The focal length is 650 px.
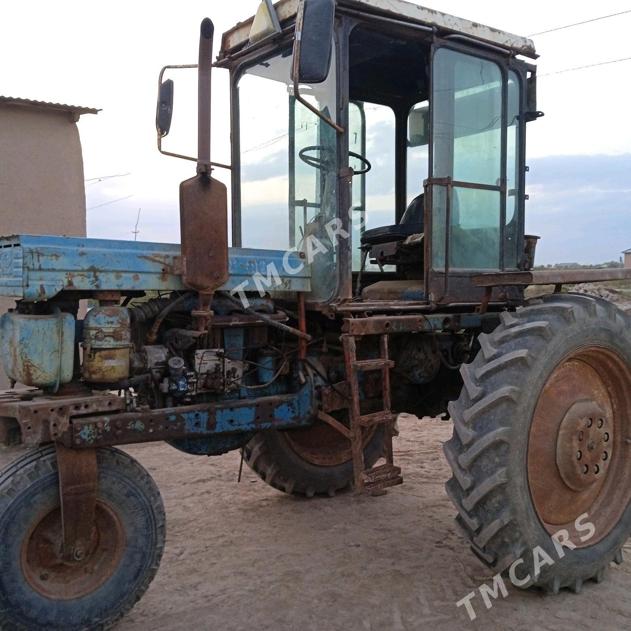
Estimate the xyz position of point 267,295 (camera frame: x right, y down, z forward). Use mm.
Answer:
(-255, -108, 3445)

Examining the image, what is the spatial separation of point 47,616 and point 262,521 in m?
1.78

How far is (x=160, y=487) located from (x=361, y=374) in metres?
2.03

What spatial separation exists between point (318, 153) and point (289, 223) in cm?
48

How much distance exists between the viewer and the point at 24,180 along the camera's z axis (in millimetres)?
6832

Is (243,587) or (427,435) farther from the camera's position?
(427,435)

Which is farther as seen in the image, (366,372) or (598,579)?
(366,372)

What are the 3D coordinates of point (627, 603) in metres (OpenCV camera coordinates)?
(1.46, 1.35, 3.05)

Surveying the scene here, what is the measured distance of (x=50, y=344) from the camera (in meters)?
2.69

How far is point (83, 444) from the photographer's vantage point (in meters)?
2.67

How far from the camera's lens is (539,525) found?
3.05m

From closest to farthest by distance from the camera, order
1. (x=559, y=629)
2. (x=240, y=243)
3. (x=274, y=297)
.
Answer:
(x=559, y=629), (x=274, y=297), (x=240, y=243)

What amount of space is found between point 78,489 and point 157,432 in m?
0.42

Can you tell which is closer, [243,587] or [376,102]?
[243,587]

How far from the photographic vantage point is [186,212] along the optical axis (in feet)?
9.27

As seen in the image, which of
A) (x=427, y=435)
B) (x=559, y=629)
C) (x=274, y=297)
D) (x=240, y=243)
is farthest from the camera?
(x=427, y=435)

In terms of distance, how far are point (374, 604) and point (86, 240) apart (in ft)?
6.93

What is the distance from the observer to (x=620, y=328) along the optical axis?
343cm

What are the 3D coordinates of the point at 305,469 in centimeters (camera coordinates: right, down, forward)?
(-7, 106, 452)

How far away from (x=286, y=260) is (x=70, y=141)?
4743mm

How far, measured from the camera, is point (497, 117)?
157 inches

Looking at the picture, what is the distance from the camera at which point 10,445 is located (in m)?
2.75

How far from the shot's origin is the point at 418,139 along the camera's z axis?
4.94m
